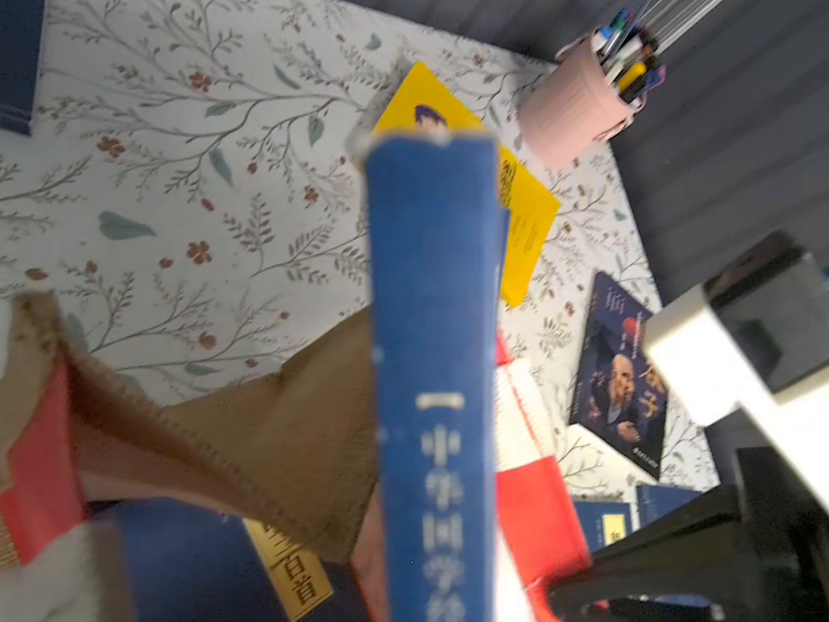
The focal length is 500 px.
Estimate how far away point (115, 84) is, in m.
0.342
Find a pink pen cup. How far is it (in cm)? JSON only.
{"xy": [573, 112], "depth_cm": 56.2}
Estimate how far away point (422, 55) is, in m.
0.535
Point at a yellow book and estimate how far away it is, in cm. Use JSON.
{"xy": [425, 103], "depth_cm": 49.8}
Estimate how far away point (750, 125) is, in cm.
61.5
